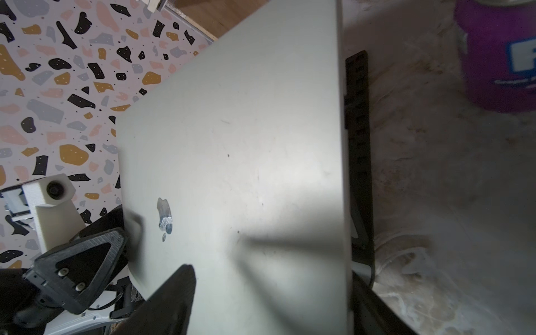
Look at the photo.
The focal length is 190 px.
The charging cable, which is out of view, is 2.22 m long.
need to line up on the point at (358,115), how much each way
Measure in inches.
right 4.6 and up 1.4
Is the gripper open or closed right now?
It looks open.
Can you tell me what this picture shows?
A silvery-grey laptop lid with an apple-shaped logo fills the middle of the view, with a terrazzo-patterned surface on the left, a purple can at the upper right and dark gripper parts along the lower edge.
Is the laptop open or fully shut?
The laptop is partly open, with its lid raised away from the keyboard.
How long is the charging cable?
2.22 m
